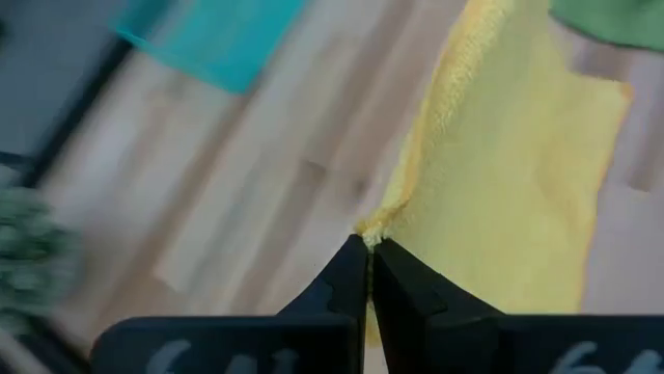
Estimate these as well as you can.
Measured from the camera, the farther of the spot at pixel column 165, row 263 and the spot at pixel column 128, row 118 is the spot at pixel column 128, row 118.
The depth of the spot at pixel column 638, row 76 is 319 mm.
Relative to the camera, the spot at pixel column 120, row 163 sits at a depth of 418 mm.
The image puts the spot at pixel column 561, row 306 at a depth of 268 mm.
The depth of the spot at pixel column 547, row 332 is 35 mm.
